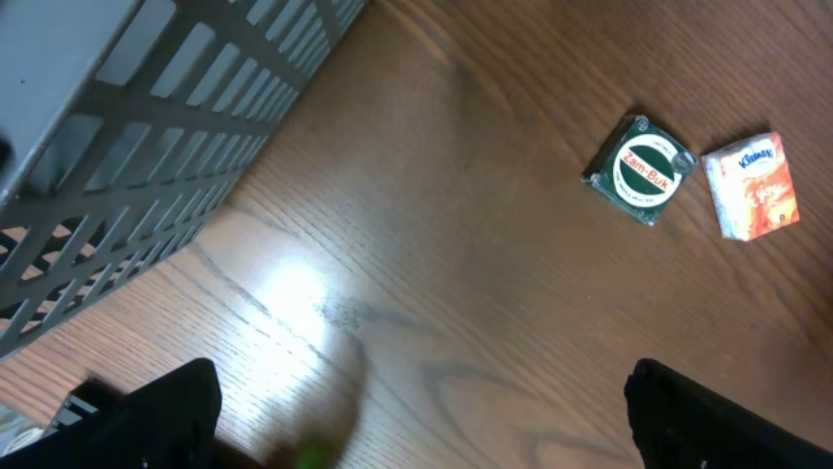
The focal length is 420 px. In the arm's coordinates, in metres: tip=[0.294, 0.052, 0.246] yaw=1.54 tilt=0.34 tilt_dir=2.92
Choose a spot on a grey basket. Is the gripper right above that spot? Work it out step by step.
Grey basket: at (137, 130)
Going straight down, the gripper lands at: (397, 237)
Offset right in the picture ~ -0.091 m
Offset up in the picture ~ 0.061 m
Picture right, in the arm's axes = (cos(yaw), sin(yaw)) = (cos(1.54), sin(1.54)) = (0.031, 1.000)
Picture up, in the arm's axes = (-sin(yaw), cos(yaw)) = (-1.000, 0.031)
Move = offset right * picture right + offset up * picture up = -0.091 * (0.031, 1.000) + 0.061 * (-1.000, 0.031) = (-0.064, -0.089) m
New position = tip + move = (0.294, 0.052) + (-0.064, -0.089) = (0.230, -0.037) m
Distance to move = sqrt((-0.064)**2 + (-0.089)**2) = 0.110 m
Lined up (within 0.02 m)? 0.110 >= 0.02, so no
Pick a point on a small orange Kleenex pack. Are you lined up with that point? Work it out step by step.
Small orange Kleenex pack: at (747, 170)
Going straight down, the gripper lands at: (397, 237)
Offset right in the picture ~ 0.267 m
Offset up in the picture ~ 0.058 m
Picture right, in the arm's axes = (cos(yaw), sin(yaw)) = (cos(1.54), sin(1.54)) = (0.031, 1.000)
Picture up, in the arm's axes = (-sin(yaw), cos(yaw)) = (-1.000, 0.031)
Move = offset right * picture right + offset up * picture up = 0.267 * (0.031, 1.000) + 0.058 * (-1.000, 0.031) = (-0.050, 0.269) m
New position = tip + move = (0.294, 0.052) + (-0.050, 0.269) = (0.244, 0.321) m
Distance to move = sqrt((-0.050)**2 + 0.269**2) = 0.274 m
Lined up (within 0.02 m)? 0.274 >= 0.02, so no
